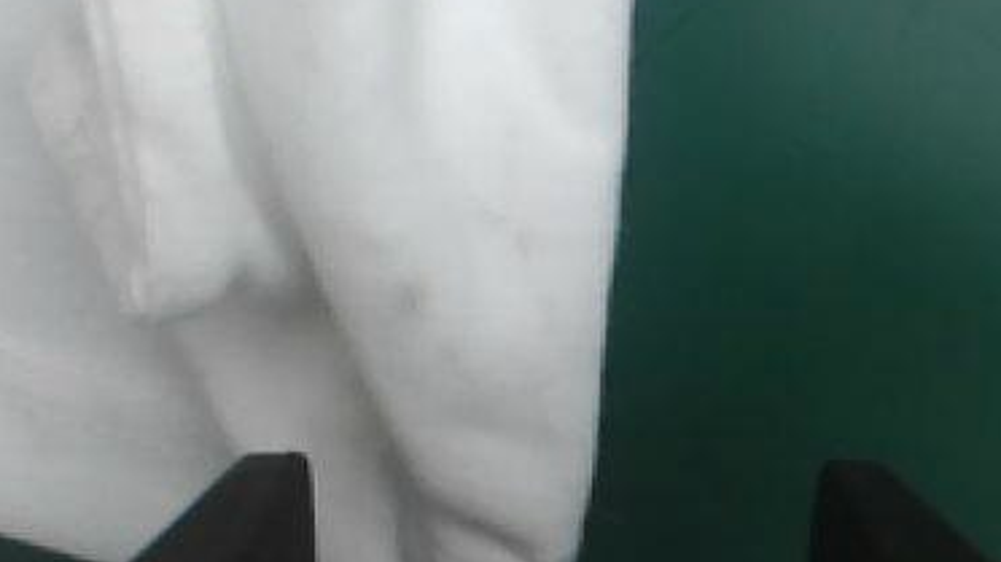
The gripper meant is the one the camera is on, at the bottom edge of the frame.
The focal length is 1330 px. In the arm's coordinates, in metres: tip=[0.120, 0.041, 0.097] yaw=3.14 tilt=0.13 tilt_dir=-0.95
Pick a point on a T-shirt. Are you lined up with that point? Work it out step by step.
T-shirt: pixel (415, 297)
Where the gripper would land: (561, 543)
Gap right in the picture ≈ -0.013 m
Gap up in the picture ≈ 0.024 m
Picture right, in the arm's axes = (cos(yaw), sin(yaw)) = (cos(3.14), sin(3.14)) = (-1.000, 0.002)
Picture up, in the arm's axes = (-sin(yaw), cos(yaw)) = (-0.002, -1.000)
Move = gap right × picture right + gap up × picture up = -0.013 × (-1.000, 0.002) + 0.024 × (-0.002, -1.000) = (0.013, -0.024) m
New position = tip + move = (0.120, 0.041) + (0.013, -0.024) = (0.133, 0.017) m
Distance to move = √(0.013² + (-0.024)²) = 0.027 m
Lined up (within 0.02 m)? 0.027 ≥ 0.02, so no
